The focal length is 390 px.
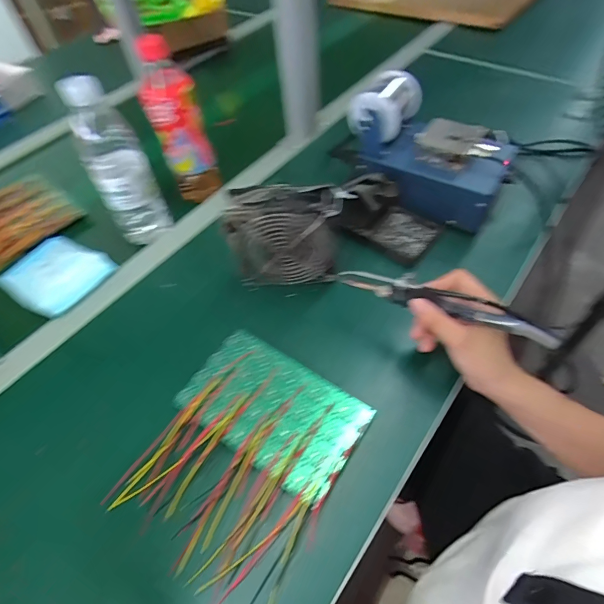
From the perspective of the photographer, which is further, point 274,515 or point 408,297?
point 408,297

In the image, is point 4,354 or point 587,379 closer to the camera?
point 4,354

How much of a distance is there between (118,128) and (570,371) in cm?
129.0

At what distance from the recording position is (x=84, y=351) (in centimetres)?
45.1

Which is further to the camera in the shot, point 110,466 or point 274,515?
point 110,466

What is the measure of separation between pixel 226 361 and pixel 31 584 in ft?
0.83

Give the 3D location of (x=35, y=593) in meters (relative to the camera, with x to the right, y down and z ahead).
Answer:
(-0.232, 0.253, 0.336)

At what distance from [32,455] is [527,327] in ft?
1.62

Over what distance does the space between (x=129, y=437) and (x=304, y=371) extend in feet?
0.72

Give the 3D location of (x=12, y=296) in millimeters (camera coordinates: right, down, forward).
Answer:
(-367, -7, 491)

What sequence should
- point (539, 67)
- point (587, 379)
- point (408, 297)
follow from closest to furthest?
point (408, 297) → point (539, 67) → point (587, 379)

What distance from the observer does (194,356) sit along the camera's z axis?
0.47 m

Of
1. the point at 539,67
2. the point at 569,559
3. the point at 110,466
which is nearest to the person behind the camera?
the point at 569,559

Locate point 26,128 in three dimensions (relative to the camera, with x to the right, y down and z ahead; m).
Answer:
(-0.580, -0.364, 0.813)

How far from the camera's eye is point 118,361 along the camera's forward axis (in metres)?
0.46

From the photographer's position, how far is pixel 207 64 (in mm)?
1082

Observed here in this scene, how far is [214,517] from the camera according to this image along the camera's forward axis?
1.123ft

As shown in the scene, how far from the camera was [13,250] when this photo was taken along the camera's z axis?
556 mm

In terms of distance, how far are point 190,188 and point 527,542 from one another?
58.0 cm

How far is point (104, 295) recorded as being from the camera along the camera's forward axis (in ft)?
1.60

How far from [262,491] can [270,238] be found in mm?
251

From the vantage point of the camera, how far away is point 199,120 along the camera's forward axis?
51.9 centimetres

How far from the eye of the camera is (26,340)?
46.7 cm
